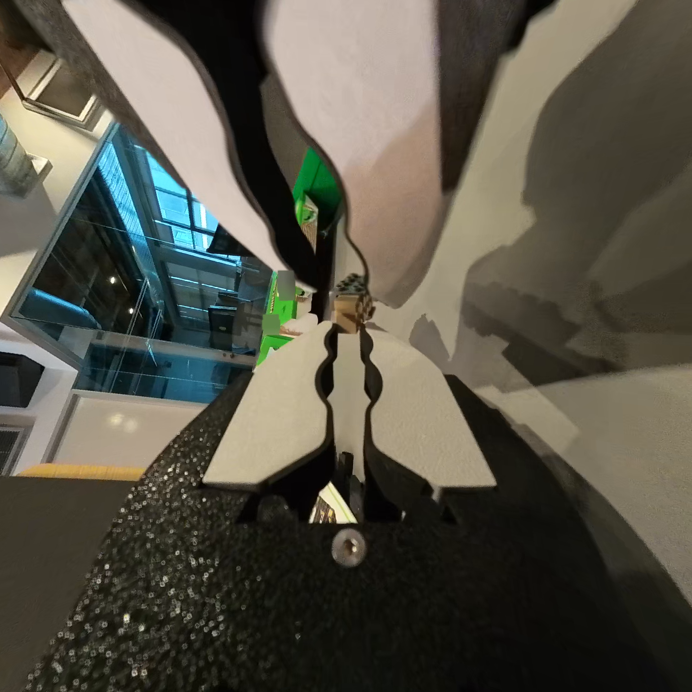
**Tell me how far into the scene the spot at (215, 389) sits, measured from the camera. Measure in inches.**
Approximately 148.1 in.

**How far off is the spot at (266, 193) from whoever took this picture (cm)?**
It's about 8.5 cm away.

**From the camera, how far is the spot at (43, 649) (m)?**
0.331 m or so.

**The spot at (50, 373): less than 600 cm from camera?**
Yep

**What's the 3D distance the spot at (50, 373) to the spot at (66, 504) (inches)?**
Roughly 153.0 in.

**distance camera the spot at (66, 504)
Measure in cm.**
It's roughly 38.8 cm from the lens.

